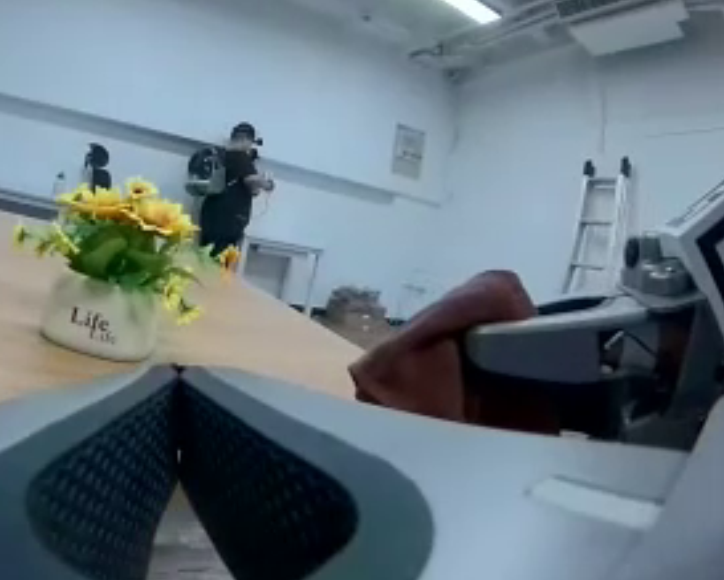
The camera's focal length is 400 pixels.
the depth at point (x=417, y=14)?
~12.6 feet.
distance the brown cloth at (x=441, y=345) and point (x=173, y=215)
~0.9 feet.
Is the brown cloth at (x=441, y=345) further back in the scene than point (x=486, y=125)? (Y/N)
N.
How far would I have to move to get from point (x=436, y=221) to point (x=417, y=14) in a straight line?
~8.0 feet.
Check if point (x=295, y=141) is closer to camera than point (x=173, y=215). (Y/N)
N.
